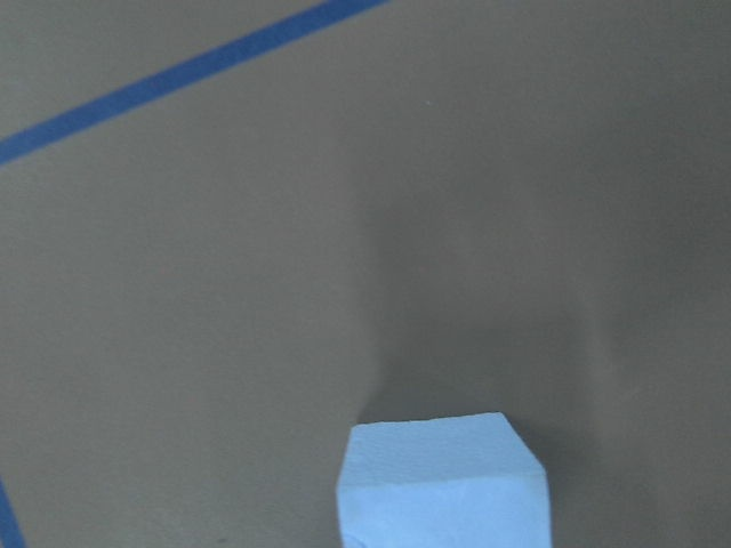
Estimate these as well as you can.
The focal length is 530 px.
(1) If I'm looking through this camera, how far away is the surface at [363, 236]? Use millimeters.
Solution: Approximately 213 millimeters.
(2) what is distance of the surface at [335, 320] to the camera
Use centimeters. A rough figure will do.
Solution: Its depth is about 22 centimeters.
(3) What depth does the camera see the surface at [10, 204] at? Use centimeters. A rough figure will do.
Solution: It's roughly 22 centimeters from the lens.
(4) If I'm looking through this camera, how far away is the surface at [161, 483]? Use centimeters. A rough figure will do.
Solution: The surface at [161, 483] sits about 22 centimeters away.
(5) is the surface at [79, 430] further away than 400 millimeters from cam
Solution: no
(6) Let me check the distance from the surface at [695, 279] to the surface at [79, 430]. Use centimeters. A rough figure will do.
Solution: Best guess: 26 centimeters.
